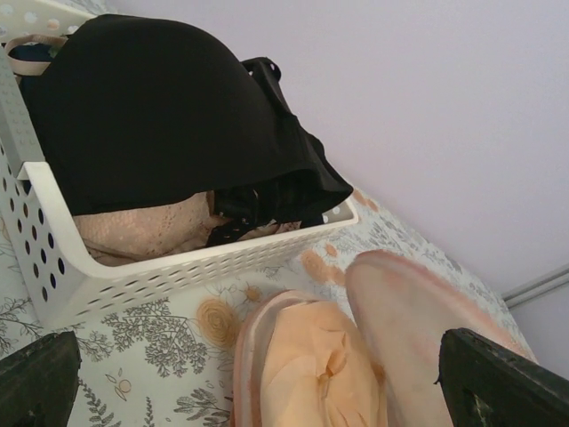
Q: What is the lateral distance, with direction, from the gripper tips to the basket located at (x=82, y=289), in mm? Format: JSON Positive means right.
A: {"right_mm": -79}
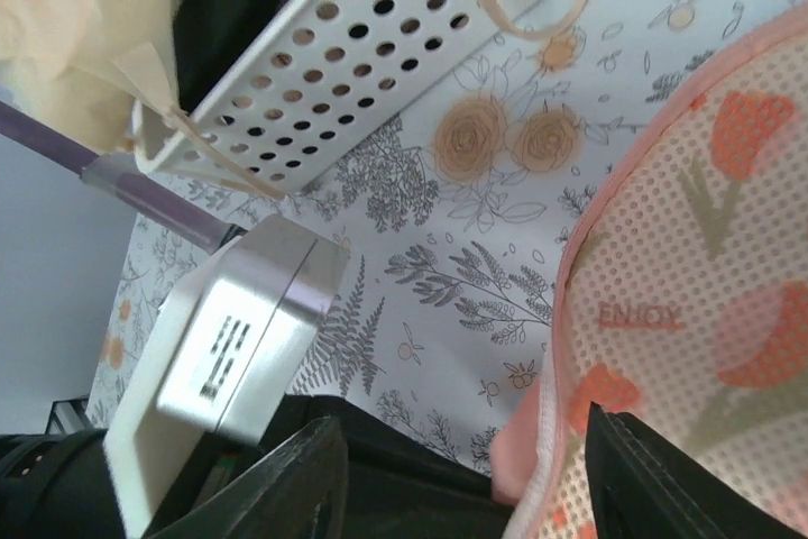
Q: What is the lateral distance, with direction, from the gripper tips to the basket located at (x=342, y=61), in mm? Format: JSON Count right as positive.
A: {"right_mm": -58}
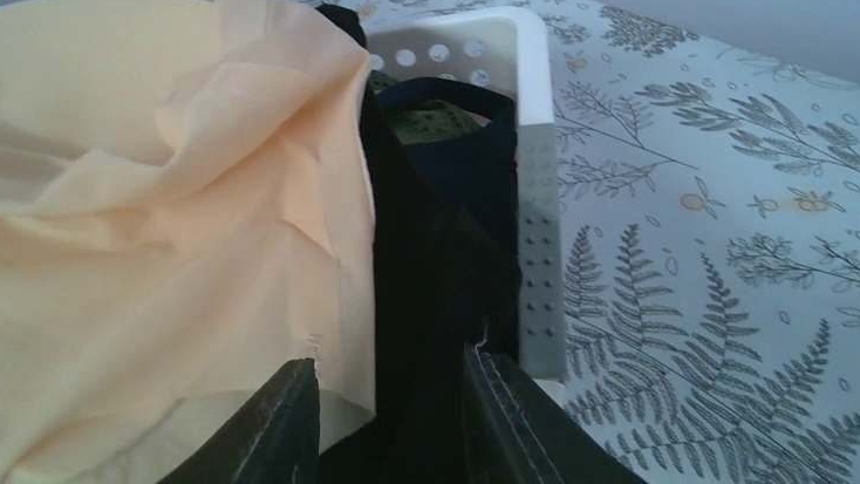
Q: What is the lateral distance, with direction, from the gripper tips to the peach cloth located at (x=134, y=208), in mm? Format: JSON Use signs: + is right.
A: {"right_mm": -66}
